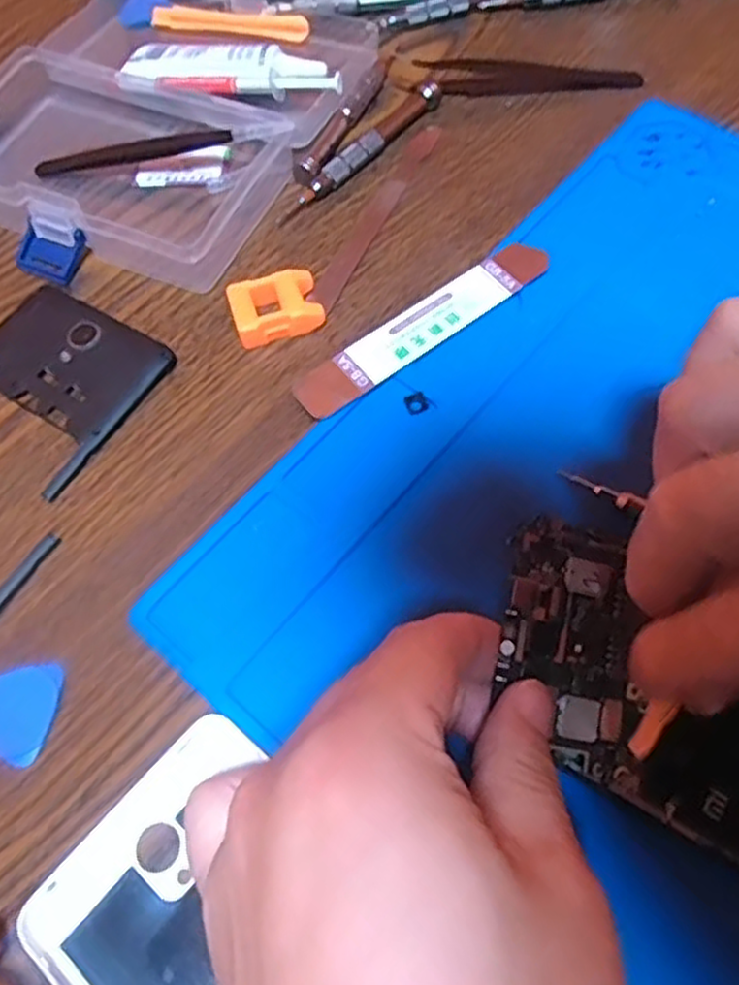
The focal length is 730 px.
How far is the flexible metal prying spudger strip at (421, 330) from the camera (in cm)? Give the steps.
Edges: (301, 406), (540, 250)
Real span across the line of sight ≈ 11.1 cm
Span in pixels = √((540 − 301)² + (406 − 250)²) = 285 px
Distance = focal length × real span ÷ span in pixels = 730 × 11.1 ÷ 285 = 28.4 cm
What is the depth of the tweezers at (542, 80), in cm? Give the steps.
Edges: (436, 78), (642, 77)
Real span across the line of sight ≈ 9.7 cm
Span in pixels = √((642 − 436)² + (78 − 77)²) = 206 px
Distance = focal length × real span ÷ span in pixels = 730 × 9.7 ÷ 206 = 34.4 cm
